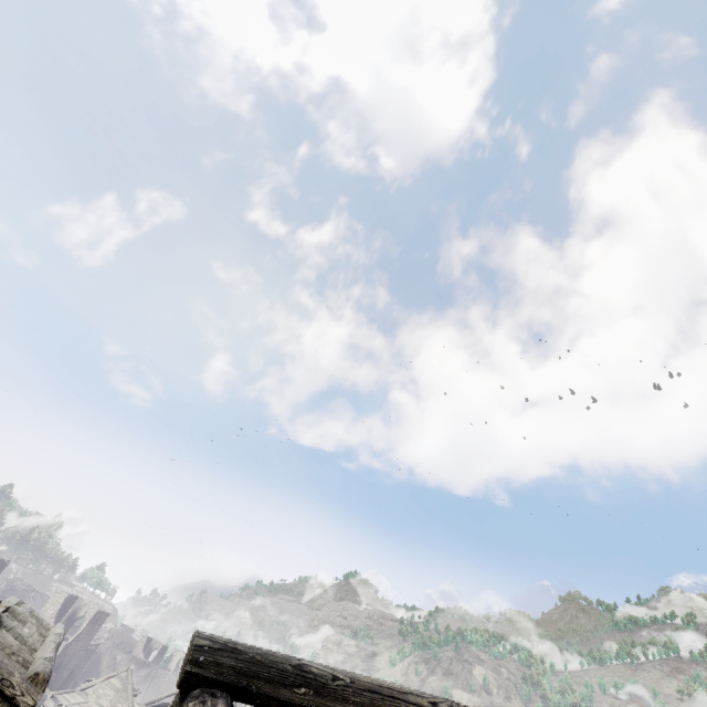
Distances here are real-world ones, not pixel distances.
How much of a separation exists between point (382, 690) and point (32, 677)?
999 cm

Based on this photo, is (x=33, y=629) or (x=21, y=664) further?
(x=33, y=629)

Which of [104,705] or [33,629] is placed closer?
[33,629]

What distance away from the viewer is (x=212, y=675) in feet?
11.0

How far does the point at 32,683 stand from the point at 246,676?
939 centimetres

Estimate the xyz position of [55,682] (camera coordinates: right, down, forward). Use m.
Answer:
(-38.53, 42.53, 45.75)

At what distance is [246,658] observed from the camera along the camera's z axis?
3.53 metres

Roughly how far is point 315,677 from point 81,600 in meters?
71.8

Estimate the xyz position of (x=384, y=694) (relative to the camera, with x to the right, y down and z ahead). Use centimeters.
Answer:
(35, 374, 388)

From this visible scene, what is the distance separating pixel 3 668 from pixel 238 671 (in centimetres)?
933

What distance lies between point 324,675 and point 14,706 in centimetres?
957

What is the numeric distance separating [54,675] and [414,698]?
212ft

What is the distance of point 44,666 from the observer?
892cm

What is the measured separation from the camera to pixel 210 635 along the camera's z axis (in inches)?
141

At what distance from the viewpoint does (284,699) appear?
3488mm

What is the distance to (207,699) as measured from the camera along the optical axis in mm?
3135

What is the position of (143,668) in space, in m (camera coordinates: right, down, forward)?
(-43.38, 65.02, 72.88)

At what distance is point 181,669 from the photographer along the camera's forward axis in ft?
11.3

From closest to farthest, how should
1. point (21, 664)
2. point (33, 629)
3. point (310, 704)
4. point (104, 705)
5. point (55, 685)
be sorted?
1. point (310, 704)
2. point (21, 664)
3. point (33, 629)
4. point (104, 705)
5. point (55, 685)

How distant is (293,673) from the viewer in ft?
11.9

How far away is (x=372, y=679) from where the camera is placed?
3979mm

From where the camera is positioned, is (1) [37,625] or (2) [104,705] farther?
(2) [104,705]

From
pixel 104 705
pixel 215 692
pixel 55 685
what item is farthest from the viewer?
pixel 55 685
